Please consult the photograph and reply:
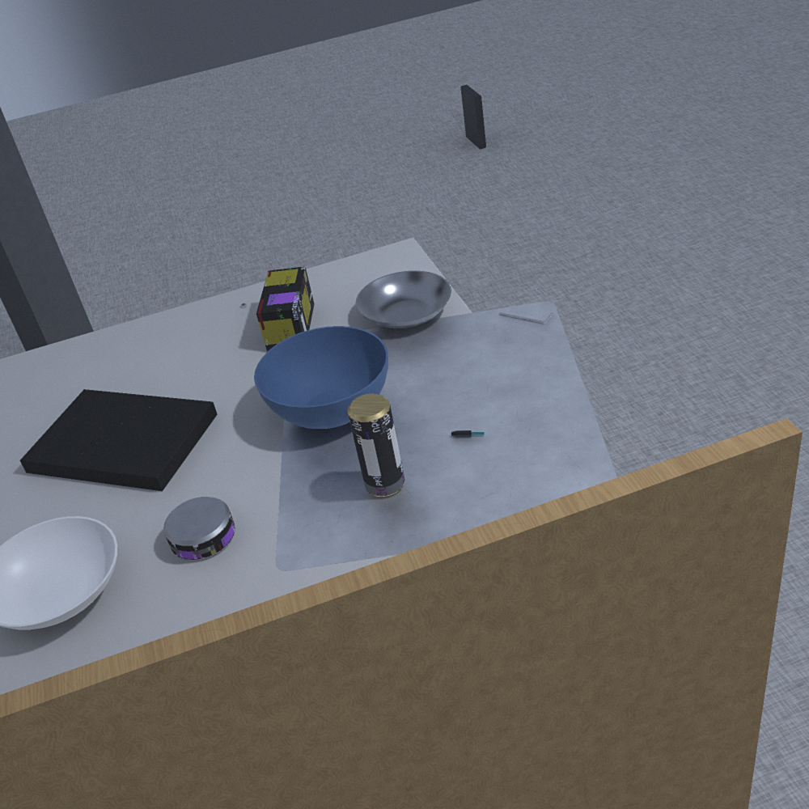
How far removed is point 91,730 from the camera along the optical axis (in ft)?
2.258

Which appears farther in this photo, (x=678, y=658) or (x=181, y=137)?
(x=181, y=137)

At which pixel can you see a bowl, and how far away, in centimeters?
(54, 571), 121.0 centimeters

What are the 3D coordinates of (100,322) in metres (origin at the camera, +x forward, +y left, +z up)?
(3.315, 1.052, 0.284)

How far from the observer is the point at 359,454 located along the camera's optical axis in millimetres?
1198

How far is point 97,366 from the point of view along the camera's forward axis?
1580mm

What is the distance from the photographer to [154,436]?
1.365m

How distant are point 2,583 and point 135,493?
0.677 feet

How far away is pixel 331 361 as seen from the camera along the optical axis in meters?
1.438

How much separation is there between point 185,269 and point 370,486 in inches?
98.33

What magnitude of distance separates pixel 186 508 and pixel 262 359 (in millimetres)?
264

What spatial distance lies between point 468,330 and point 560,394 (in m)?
0.222

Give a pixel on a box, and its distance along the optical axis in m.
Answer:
(285, 305), 1.498 m

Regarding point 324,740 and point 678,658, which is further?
point 678,658

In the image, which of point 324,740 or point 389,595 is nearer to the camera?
point 389,595

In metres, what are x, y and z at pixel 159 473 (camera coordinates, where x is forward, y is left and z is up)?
(1.298, 0.332, -0.094)

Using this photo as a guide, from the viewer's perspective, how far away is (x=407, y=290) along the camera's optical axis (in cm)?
160.2

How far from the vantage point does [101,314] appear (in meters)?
3.358

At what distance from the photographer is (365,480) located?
48.27 inches
